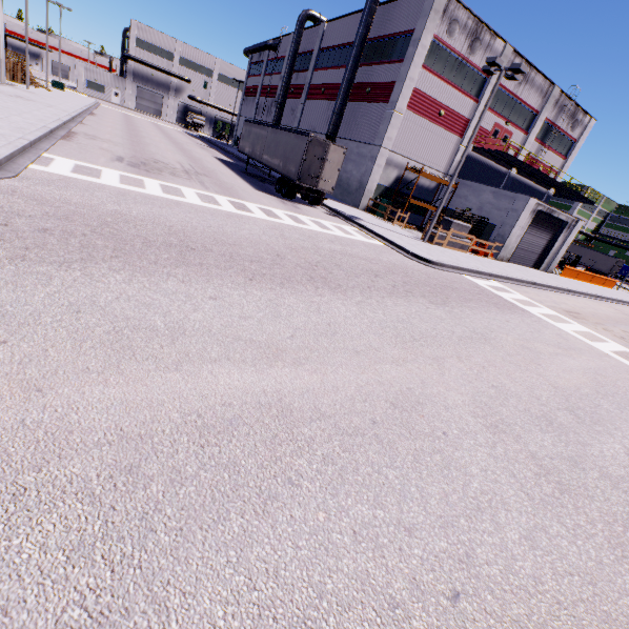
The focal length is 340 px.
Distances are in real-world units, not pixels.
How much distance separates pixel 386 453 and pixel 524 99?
3728cm

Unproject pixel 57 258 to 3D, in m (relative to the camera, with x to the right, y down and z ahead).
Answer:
(-4.40, -0.96, 5.67)

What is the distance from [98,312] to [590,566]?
6583mm

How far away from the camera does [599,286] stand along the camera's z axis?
3537cm

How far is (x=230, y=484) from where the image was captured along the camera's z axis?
3.10 meters

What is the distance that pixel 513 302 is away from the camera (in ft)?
48.8

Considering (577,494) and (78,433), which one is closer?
(78,433)

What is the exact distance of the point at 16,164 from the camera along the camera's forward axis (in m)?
9.39

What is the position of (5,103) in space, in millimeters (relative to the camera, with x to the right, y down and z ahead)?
(-16953, -11581, 17985)

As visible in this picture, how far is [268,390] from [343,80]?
3061 cm

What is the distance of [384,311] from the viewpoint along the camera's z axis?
8501 mm

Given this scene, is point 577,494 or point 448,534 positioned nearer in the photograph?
point 448,534

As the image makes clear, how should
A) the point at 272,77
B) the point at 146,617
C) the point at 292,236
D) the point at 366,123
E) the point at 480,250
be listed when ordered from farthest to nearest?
the point at 272,77 > the point at 366,123 > the point at 480,250 > the point at 292,236 > the point at 146,617

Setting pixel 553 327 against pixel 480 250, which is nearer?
pixel 553 327

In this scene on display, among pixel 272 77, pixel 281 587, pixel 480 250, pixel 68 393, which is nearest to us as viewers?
pixel 281 587

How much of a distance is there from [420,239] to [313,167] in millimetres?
8497

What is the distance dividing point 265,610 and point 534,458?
4.42 m

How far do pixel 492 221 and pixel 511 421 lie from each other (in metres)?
24.9

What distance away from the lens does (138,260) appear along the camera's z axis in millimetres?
6603

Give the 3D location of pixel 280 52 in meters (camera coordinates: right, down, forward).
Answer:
(-4.48, -34.11, 42.90)

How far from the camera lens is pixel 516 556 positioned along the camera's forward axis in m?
3.42

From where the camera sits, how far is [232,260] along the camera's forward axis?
8.31 metres

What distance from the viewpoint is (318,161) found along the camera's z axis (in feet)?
64.6
